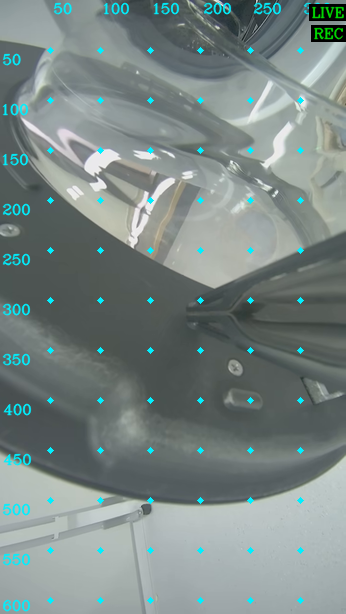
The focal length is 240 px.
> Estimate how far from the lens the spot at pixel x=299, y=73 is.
Maybe 35.3 centimeters.
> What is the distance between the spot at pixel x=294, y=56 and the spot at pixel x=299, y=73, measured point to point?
Close to 2.5 centimeters.
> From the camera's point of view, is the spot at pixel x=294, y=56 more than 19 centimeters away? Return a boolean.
true
